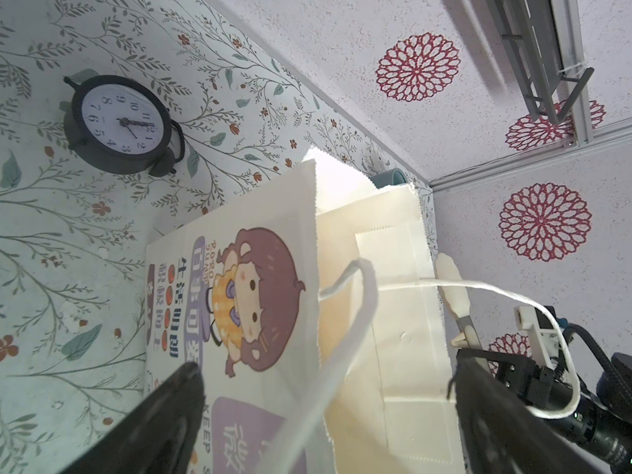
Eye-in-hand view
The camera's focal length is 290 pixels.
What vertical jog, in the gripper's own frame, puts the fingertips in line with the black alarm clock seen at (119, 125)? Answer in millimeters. 28 millimeters up
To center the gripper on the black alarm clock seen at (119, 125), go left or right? left
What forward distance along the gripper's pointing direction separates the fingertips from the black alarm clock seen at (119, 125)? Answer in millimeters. ~245 millimeters
